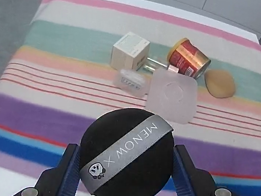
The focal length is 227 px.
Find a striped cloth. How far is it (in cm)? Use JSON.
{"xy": [52, 116], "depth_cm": 33.2}
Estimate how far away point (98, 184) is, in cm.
10.7
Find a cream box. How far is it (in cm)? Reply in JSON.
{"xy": [130, 56], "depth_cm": 35.4}
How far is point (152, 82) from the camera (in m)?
0.363
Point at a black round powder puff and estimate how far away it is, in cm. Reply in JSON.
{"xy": [126, 157], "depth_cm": 11.2}
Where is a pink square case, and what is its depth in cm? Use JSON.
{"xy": [171, 99], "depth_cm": 35.1}
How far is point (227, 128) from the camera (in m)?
0.365
